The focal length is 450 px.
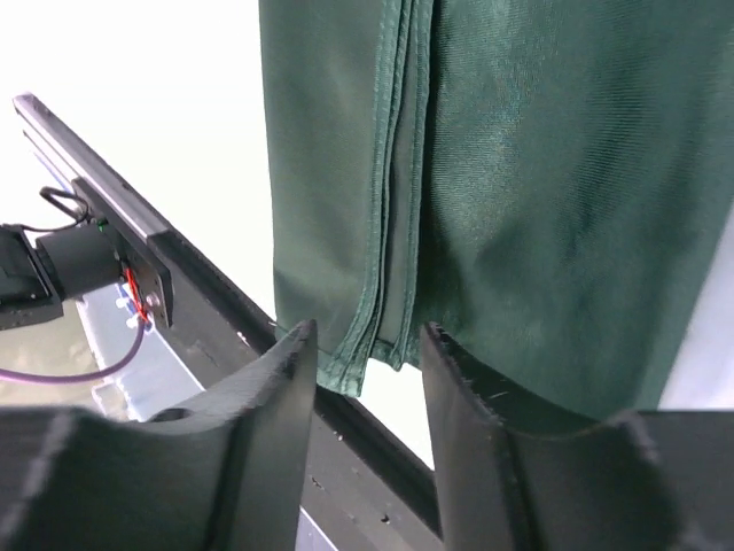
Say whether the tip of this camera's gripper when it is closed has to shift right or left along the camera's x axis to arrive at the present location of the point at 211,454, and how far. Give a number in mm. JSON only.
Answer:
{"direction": "left", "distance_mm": 17}

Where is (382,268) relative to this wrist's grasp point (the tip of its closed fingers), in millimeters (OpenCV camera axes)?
(5, -18, 23)

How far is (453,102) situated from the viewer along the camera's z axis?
139mm

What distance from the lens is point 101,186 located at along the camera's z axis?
0.422 m

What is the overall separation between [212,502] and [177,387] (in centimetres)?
48.2

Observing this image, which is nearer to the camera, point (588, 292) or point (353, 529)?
point (588, 292)

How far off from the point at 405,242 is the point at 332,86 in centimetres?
6.3

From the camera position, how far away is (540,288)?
0.138 meters

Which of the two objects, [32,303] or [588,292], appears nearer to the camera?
[588,292]

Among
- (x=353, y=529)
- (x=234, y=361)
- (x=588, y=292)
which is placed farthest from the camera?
(x=234, y=361)

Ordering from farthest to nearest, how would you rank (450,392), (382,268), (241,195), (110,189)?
1. (110,189)
2. (241,195)
3. (382,268)
4. (450,392)

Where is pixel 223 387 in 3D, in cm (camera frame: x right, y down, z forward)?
(-3.0, 2.4, 9.0)

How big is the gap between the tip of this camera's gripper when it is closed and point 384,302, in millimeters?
31

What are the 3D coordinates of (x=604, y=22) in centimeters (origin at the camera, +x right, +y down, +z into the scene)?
(5.2, -5.5, 9.9)

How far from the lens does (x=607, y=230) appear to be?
0.115 meters

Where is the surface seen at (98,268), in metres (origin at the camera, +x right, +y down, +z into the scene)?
(-0.253, -0.002, 0.410)

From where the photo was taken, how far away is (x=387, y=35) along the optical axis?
139 millimetres

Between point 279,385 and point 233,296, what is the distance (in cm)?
24.8

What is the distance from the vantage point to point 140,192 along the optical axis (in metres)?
0.369

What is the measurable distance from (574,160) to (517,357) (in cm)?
6.8

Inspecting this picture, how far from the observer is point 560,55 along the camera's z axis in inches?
4.35

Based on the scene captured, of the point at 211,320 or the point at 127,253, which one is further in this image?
the point at 127,253

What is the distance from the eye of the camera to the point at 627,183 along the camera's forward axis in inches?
4.24

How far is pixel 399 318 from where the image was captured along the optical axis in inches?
7.04

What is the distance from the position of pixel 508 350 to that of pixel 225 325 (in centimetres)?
23.5

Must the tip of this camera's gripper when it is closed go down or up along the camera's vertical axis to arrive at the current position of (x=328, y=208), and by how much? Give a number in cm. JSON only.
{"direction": "up", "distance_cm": 4.2}

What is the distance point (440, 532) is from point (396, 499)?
0.096 ft
